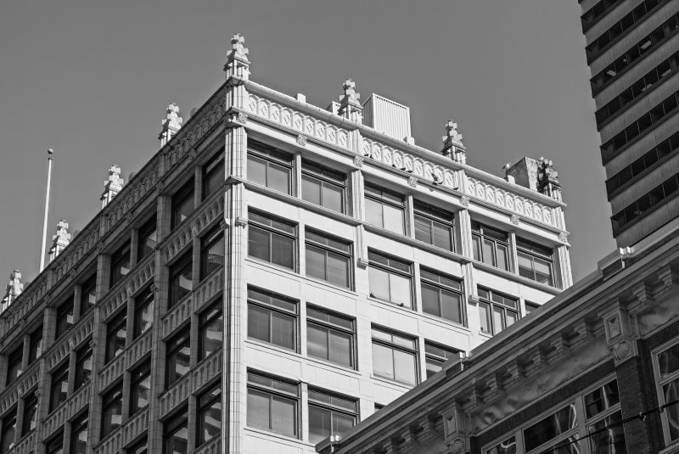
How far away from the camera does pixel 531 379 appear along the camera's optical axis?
126ft

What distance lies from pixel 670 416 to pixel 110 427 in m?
34.5

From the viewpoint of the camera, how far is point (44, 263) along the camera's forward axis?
7812cm

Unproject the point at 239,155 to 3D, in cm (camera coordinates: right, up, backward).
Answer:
(-411, 294, -5969)

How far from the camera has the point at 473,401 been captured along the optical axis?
39.9 metres

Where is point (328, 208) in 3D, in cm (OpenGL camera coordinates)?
(-49, 79, -6166)

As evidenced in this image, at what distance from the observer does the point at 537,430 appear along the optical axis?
37.8 meters

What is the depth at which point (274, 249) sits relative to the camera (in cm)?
5888

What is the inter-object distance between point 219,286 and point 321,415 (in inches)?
256

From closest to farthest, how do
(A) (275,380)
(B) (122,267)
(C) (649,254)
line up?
1. (C) (649,254)
2. (A) (275,380)
3. (B) (122,267)

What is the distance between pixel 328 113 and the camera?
6334 cm

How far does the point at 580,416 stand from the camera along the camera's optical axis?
3634cm

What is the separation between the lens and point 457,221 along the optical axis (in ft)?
218

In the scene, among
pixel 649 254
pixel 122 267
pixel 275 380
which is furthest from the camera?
pixel 122 267

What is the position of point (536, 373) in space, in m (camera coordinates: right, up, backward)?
(5.20, -3.87, -38.19)

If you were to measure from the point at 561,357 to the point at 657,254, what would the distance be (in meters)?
4.29

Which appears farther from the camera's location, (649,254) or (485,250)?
(485,250)

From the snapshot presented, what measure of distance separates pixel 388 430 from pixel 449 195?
25114 millimetres

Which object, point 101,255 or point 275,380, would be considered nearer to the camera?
point 275,380

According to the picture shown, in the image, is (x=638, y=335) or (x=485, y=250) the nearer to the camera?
(x=638, y=335)

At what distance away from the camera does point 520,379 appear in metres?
38.6

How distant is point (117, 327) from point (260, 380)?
12.5 metres

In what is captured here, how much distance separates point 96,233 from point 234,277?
48.0 ft
